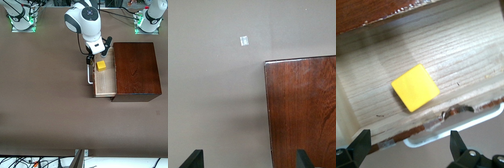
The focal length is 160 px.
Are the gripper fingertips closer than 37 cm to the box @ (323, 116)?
yes
